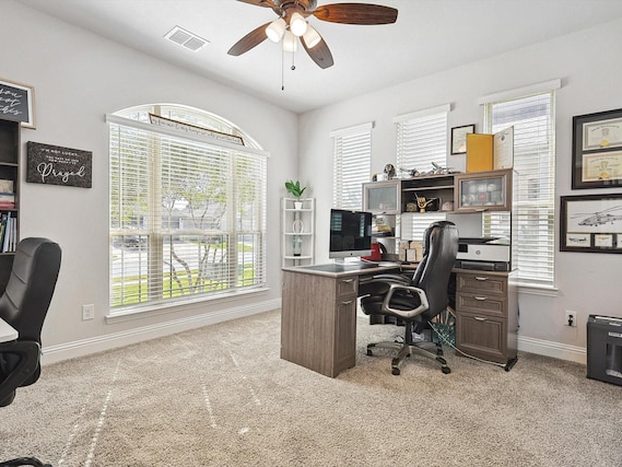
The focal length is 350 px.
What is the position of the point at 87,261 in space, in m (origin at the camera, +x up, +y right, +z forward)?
(-0.26, -2.00, 3.21)

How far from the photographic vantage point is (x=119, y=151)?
344cm

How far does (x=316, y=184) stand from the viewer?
505 cm

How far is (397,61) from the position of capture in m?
3.61

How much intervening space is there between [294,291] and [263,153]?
2.42 metres

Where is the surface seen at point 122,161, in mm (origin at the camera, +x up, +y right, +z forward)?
(702, -1827, 3470)

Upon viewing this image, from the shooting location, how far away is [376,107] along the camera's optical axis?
4.40 m

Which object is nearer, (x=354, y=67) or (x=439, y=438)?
(x=439, y=438)

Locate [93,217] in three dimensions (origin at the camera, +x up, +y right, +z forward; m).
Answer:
(0.15, -1.97, 3.24)

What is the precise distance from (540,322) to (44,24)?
16.4 ft

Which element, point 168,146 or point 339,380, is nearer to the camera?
point 339,380

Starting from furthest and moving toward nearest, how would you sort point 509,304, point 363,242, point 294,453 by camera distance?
point 363,242 → point 509,304 → point 294,453

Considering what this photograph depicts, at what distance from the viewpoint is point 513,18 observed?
111 inches

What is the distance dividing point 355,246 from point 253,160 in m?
2.04

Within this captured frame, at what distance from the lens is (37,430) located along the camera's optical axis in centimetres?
196

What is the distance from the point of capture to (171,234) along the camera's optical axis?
12.7 feet

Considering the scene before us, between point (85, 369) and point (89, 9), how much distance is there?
9.42ft

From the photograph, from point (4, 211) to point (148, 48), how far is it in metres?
1.96

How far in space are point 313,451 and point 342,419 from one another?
34 cm

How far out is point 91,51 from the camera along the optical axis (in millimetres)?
3192

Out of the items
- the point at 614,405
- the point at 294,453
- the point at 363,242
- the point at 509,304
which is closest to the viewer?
the point at 294,453

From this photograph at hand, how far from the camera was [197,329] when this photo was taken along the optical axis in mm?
3966

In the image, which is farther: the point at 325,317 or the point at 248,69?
the point at 248,69
